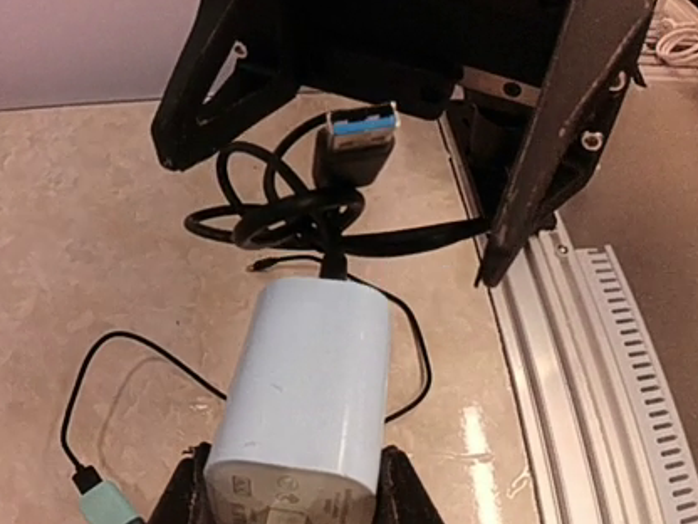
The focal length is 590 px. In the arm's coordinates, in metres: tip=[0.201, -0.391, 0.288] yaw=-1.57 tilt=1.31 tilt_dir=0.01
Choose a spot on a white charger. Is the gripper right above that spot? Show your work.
White charger: at (297, 445)
Going straight down, the gripper lands at: (289, 479)
Gap right in the picture ≈ 0.002 m
Gap up in the picture ≈ -0.002 m
Picture right, in the arm's axes = (cos(yaw), sin(yaw)) = (cos(-1.57), sin(-1.57)) = (0.001, -1.000)
Picture up, in the arm's axes = (-sin(yaw), cos(yaw)) = (1.000, 0.001)
Move = gap right × picture right + gap up × picture up = 0.002 × (0.001, -1.000) + (-0.002) × (1.000, 0.001) = (-0.002, -0.002) m
Goal = tip + move = (0.201, -0.391) + (-0.002, -0.002) = (0.199, -0.393) m
Length of the move = √((-0.002)² + (-0.002)²) = 0.003 m
Lined up (within 0.02 m)? 0.003 < 0.02, so yes
